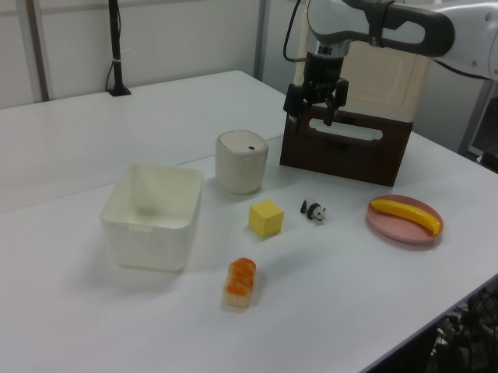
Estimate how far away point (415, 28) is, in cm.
66.9
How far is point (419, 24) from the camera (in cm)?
66.4
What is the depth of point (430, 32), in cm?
65.6
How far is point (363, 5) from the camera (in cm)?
71.6
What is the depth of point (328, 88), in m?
0.991
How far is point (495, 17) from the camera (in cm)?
62.4
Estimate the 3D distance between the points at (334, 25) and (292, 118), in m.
0.277
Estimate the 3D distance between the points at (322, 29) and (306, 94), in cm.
21.0
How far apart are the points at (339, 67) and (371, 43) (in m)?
0.218
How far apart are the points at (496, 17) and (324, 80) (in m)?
0.366
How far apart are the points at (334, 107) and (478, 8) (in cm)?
41.3
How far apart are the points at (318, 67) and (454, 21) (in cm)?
32.1
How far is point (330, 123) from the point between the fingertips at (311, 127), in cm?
4.5
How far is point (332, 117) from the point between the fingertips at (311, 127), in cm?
5.1
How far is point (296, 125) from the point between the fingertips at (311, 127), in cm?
5.3
